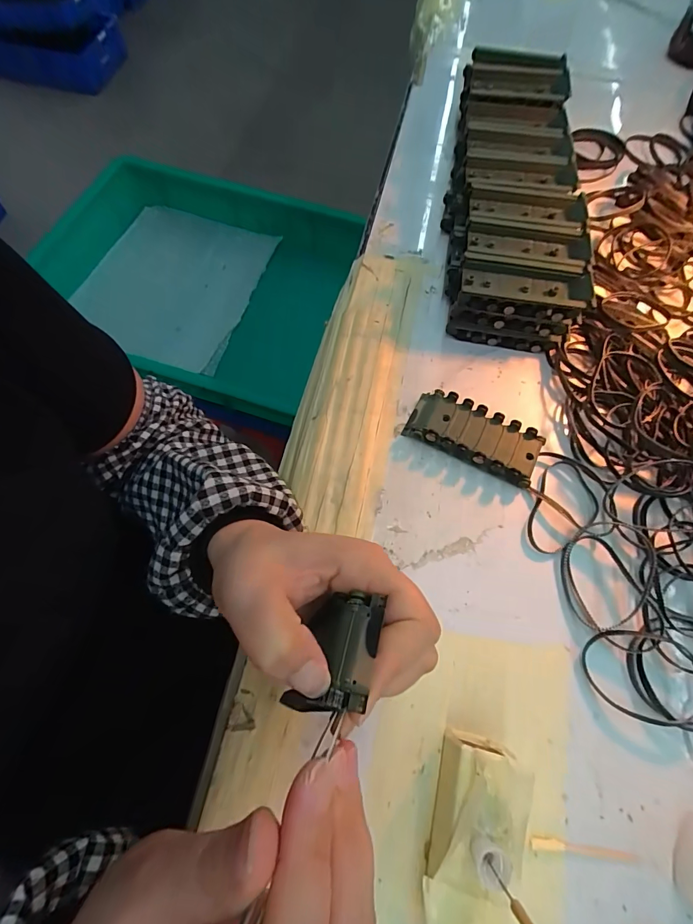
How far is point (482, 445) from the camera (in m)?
0.29
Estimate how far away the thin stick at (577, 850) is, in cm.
21.1
